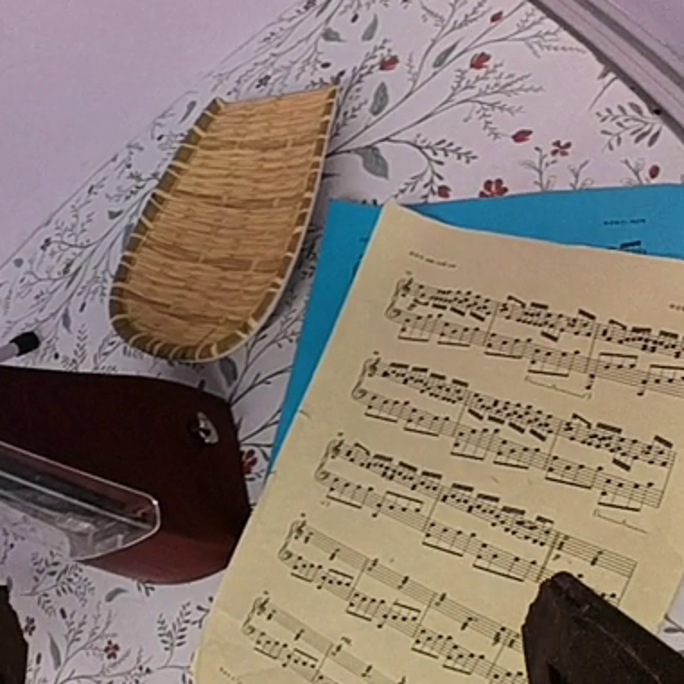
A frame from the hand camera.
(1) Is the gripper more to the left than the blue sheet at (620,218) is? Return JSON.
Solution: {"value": true}
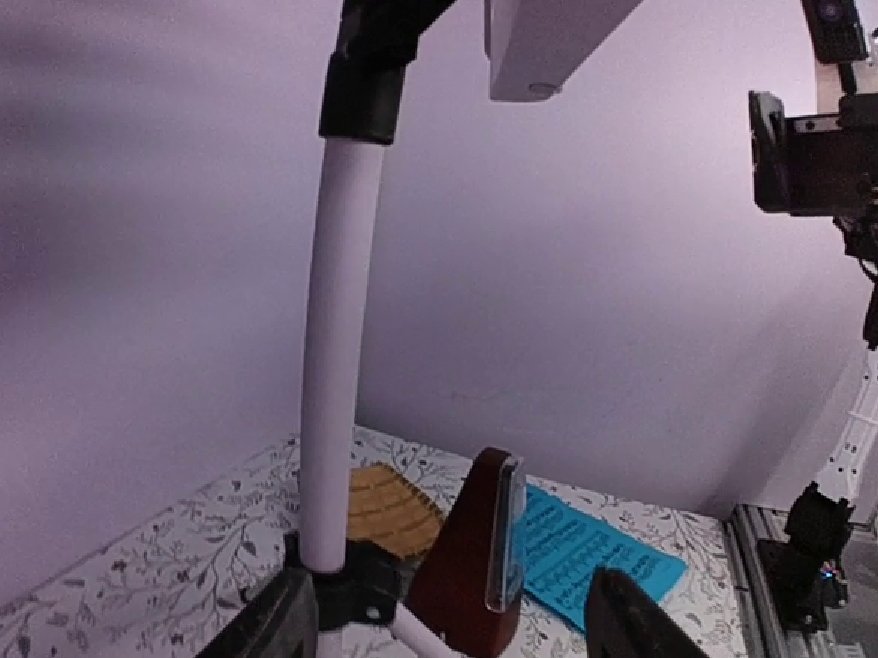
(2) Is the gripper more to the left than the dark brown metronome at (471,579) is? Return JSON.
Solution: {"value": true}
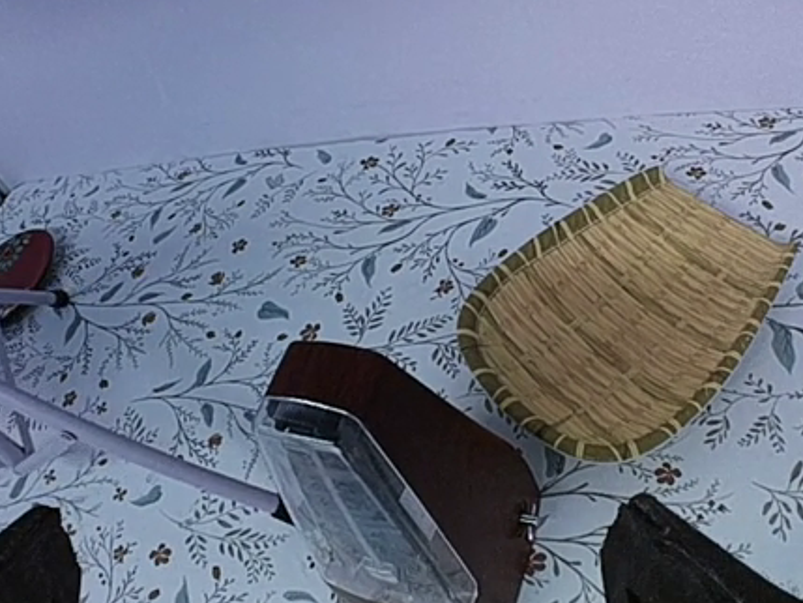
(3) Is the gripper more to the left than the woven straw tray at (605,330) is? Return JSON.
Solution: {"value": true}
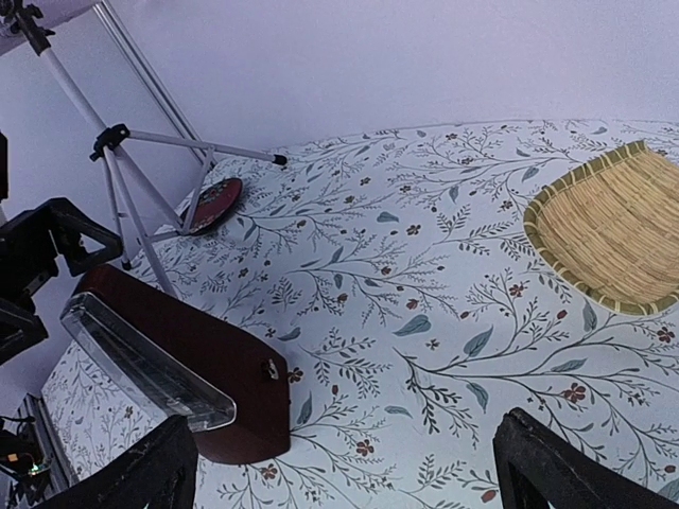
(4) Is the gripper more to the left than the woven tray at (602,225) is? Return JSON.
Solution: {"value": true}
